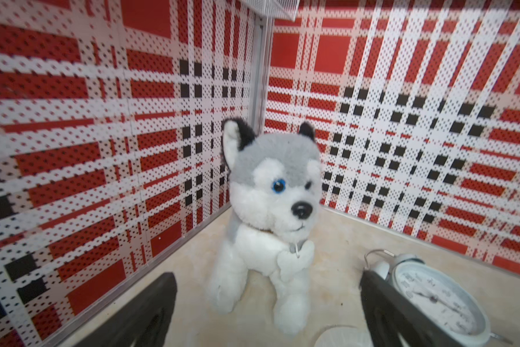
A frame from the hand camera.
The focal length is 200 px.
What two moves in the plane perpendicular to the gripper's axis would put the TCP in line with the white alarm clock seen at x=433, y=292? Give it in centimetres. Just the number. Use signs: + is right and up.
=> [22.9, -17.3]
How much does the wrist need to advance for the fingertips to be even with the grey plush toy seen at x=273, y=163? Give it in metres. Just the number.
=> 0.110
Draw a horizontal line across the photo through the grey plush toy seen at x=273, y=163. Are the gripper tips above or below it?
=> below
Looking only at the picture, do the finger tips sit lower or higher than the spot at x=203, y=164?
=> lower
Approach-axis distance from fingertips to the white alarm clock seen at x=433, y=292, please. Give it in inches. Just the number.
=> 4.2
